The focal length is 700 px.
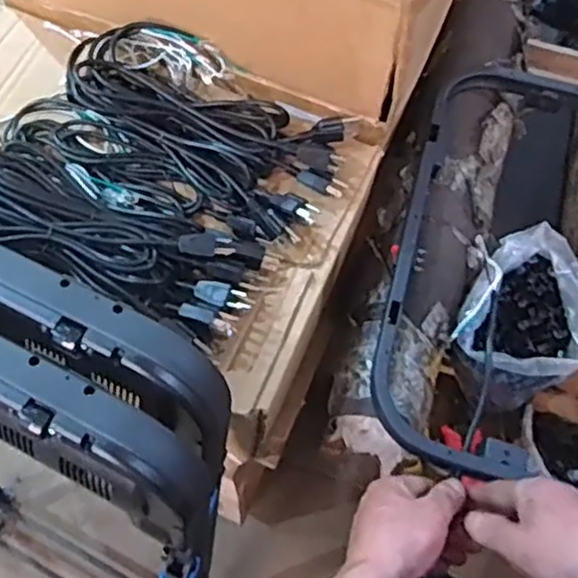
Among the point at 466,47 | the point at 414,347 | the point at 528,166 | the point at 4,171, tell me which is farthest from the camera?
the point at 528,166

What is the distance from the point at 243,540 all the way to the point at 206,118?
0.996 meters

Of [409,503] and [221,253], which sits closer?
[409,503]

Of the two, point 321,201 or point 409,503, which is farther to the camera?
point 321,201

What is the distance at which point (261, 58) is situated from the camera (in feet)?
2.516

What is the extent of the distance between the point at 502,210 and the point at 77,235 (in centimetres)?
71.0

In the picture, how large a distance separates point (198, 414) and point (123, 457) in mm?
77

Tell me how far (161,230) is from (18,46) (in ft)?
1.117

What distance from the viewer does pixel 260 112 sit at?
756 millimetres

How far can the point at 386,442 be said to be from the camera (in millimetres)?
749

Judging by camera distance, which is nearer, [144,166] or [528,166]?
[144,166]

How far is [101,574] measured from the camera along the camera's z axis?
144.8 centimetres

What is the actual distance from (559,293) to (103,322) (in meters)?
0.552

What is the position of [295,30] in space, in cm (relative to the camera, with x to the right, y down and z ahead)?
(0.7, -27.3, 71.6)

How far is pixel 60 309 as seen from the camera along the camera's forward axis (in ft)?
1.817

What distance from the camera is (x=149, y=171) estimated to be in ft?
2.568

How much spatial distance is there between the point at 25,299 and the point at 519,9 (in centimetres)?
79.7

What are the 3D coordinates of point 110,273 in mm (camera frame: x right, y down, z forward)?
(-175, -15, 675)

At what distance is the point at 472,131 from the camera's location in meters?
0.851

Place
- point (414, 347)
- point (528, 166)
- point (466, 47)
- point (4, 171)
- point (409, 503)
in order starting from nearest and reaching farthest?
1. point (409, 503)
2. point (4, 171)
3. point (414, 347)
4. point (466, 47)
5. point (528, 166)

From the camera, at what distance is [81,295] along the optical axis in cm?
55.8

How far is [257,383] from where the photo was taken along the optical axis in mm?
685

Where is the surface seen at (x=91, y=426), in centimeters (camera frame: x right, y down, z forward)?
(-14.5, 10.0, 52.0)
